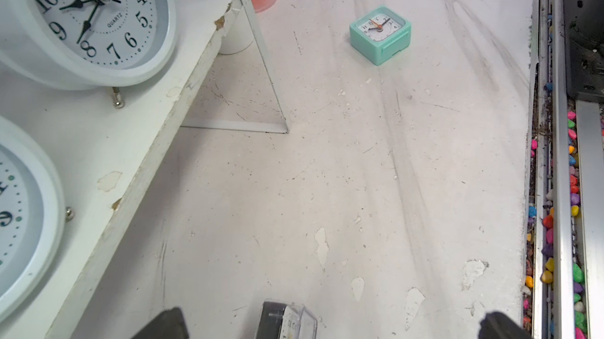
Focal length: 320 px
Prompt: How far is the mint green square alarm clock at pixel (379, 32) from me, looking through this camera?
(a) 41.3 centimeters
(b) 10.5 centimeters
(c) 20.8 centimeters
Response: a

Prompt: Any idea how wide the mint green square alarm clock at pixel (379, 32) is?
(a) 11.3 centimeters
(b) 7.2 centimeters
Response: b

